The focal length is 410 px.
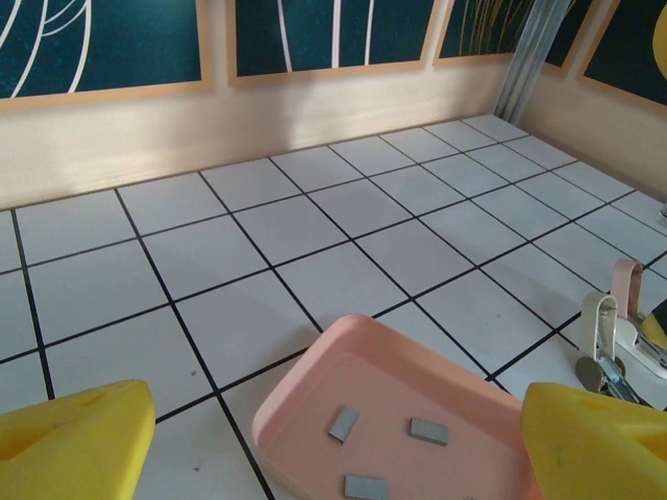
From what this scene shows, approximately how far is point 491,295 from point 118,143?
17.12 inches

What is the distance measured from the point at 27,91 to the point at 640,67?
2.747ft

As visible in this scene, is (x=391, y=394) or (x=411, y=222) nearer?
(x=391, y=394)

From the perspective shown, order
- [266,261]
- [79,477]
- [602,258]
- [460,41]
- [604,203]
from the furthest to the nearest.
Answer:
[460,41], [604,203], [602,258], [266,261], [79,477]

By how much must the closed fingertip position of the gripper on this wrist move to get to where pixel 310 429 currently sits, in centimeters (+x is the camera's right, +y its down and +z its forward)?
(-1.7, 9.1, 19.7)

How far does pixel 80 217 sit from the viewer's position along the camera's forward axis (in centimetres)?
43.2

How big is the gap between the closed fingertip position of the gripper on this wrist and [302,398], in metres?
0.23

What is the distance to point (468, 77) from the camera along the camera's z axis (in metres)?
0.73

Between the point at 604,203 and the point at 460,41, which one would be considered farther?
the point at 460,41

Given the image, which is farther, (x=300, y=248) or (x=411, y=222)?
(x=411, y=222)

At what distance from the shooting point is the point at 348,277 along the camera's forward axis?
16.37 inches

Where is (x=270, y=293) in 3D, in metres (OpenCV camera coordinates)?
(-0.057, 0.038, 0.387)

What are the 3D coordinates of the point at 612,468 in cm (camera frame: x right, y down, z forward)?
(4.5, 3.5, 6.5)

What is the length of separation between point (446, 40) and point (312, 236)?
1.395ft

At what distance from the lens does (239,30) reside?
1.506ft

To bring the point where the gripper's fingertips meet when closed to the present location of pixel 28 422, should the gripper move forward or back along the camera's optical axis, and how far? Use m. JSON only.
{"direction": "back", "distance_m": 0.022}

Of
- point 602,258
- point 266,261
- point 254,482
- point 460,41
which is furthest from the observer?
point 460,41

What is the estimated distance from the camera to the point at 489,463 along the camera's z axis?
0.942ft

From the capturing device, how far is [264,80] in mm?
511

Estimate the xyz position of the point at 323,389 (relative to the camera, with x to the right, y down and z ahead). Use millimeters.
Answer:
(-6, 105, 316)

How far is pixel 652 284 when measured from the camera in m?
0.47

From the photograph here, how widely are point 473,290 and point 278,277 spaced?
19.9 centimetres

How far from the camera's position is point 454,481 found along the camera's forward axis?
10.83 inches

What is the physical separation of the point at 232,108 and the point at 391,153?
0.25 meters

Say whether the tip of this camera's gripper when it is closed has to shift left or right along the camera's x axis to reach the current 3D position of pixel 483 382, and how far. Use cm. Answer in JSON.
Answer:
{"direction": "right", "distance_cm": 10.6}

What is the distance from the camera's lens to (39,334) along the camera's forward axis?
0.32 meters

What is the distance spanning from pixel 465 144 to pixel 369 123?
170mm
